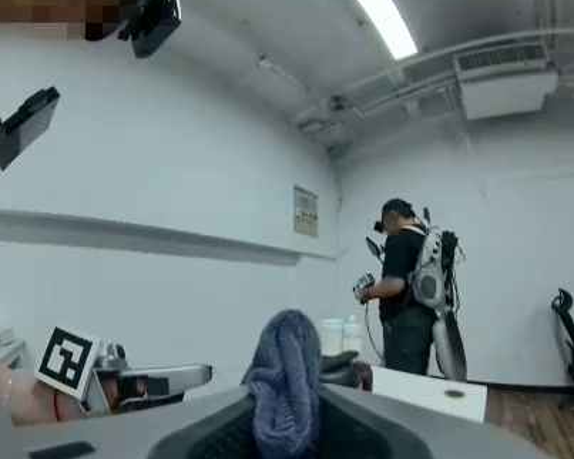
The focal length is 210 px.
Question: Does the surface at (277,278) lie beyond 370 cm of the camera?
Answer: no

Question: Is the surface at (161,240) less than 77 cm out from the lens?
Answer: no

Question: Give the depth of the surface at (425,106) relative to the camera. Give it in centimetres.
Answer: 245.9 cm

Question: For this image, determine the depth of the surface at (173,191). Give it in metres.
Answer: 1.537 m

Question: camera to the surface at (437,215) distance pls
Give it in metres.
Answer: 2.197 m

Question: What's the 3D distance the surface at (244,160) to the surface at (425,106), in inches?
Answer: 95.5 in

